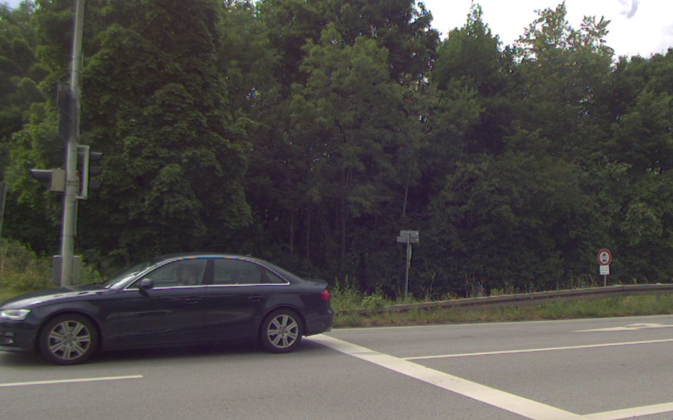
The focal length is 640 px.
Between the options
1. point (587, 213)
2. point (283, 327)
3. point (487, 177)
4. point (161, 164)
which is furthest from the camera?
point (587, 213)

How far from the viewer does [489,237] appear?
29.4 metres

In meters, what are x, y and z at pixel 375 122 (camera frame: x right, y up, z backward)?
(1.65, 3.43, -26.68)

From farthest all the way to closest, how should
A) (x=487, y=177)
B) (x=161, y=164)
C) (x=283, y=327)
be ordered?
(x=487, y=177) > (x=161, y=164) > (x=283, y=327)

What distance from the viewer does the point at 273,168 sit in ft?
99.3

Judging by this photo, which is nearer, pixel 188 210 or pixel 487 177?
pixel 188 210

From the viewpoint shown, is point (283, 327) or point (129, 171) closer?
point (283, 327)

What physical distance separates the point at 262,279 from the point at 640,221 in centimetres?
2490

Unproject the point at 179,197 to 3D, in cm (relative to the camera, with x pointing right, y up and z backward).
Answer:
(-427, 32, -1829)

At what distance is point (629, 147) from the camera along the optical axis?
105ft

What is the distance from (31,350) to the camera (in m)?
8.78

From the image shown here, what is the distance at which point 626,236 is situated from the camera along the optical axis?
29.9 m

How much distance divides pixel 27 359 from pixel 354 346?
4256 millimetres

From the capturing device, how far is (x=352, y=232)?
1139 inches

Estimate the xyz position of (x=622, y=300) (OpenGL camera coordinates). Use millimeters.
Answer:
(8177, -2460, -17572)

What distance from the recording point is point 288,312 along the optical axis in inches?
370

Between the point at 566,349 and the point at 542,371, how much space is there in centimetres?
186

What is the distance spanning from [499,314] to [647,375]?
731cm

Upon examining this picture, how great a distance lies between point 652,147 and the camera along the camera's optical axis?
33.4 m

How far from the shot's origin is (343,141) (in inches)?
1042

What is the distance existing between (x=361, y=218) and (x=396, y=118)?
481 centimetres

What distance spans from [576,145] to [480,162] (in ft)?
26.5
